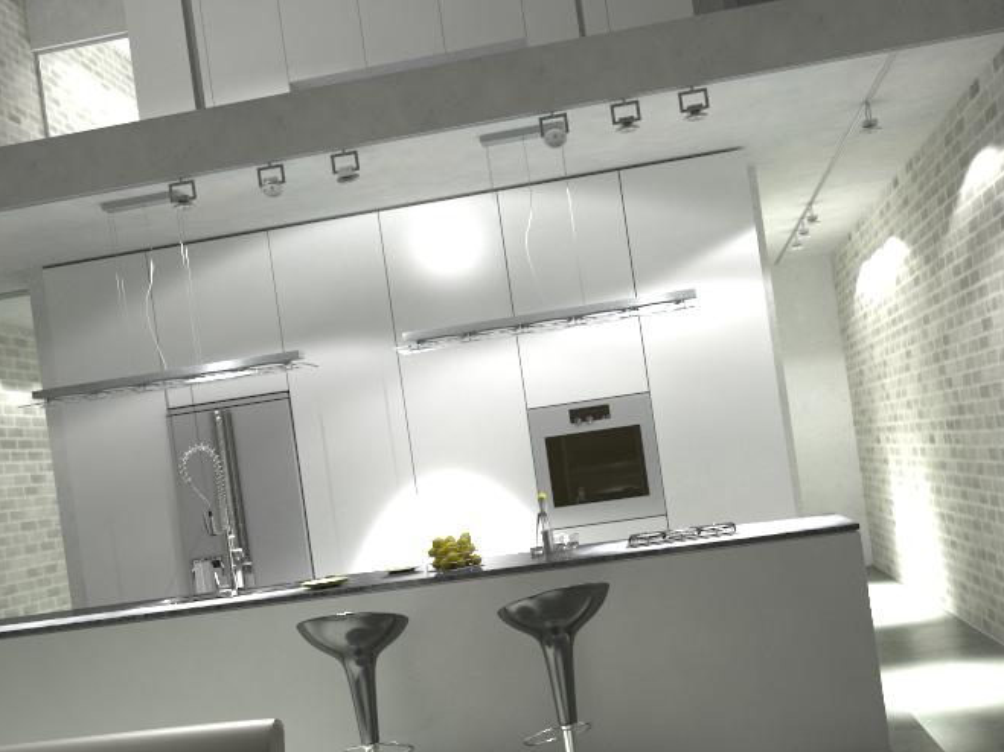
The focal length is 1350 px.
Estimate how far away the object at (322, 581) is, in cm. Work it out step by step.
Opposite edges: (302, 586), (349, 578)
True size ~ 21.6 cm
Size in the image = sqrt((349 - 302)**2 + (586 - 578)**2) = 48 px
Distance = focal length * true size / size in the image = 1350 * 21.6 / 48 = 607.5 cm
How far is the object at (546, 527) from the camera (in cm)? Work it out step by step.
Opposite edges: (539, 492), (547, 555)
True size ~ 30.1 cm
Size in the image = sqrt((547 - 539)**2 + (555 - 492)**2) = 64 px
Distance = focal length * true size / size in the image = 1350 * 30.1 / 64 = 634.9 cm
